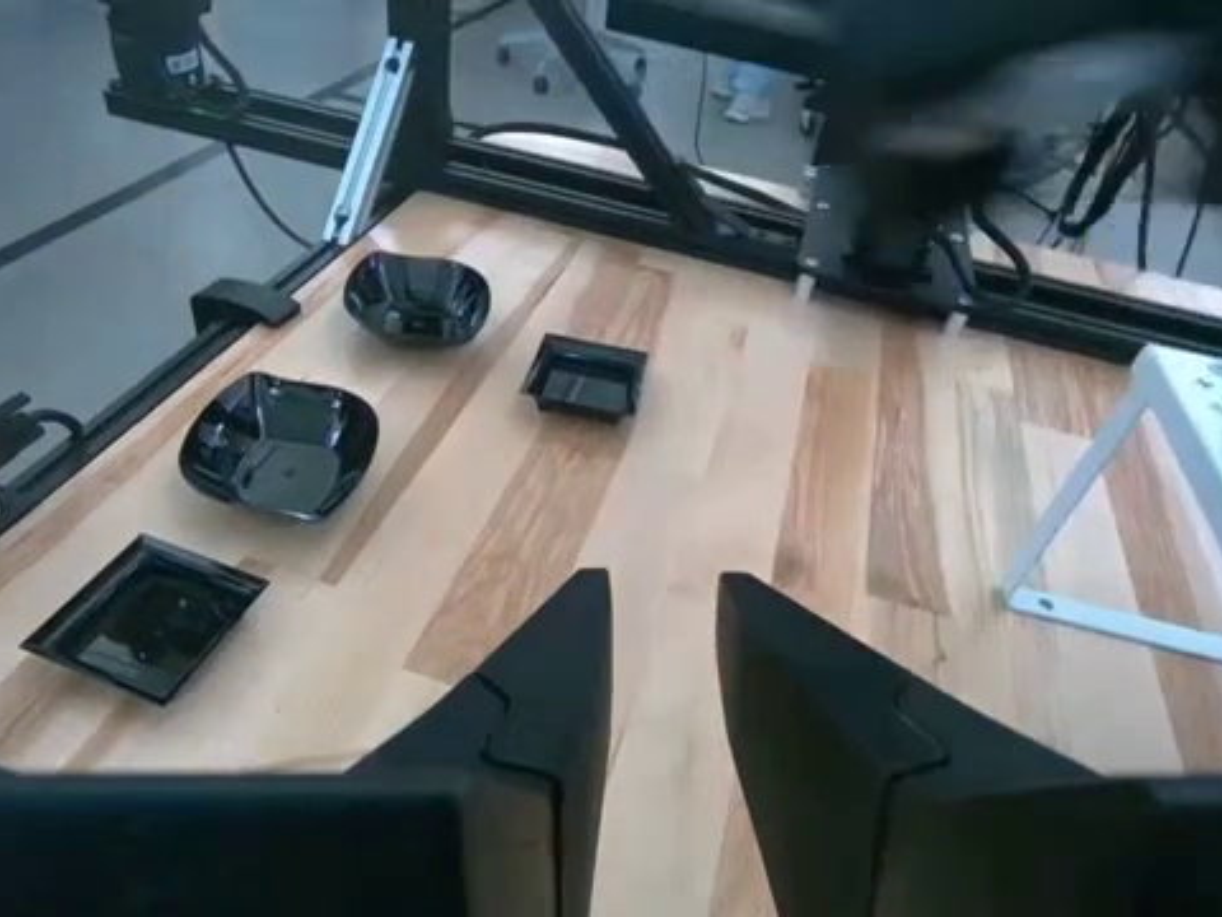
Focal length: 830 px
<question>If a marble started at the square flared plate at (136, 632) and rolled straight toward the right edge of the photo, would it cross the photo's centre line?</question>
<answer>Yes</answer>
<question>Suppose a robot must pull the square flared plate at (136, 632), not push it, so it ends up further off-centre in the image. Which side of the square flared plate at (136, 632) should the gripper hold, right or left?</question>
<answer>Left</answer>
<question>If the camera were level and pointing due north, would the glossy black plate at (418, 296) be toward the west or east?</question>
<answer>West</answer>
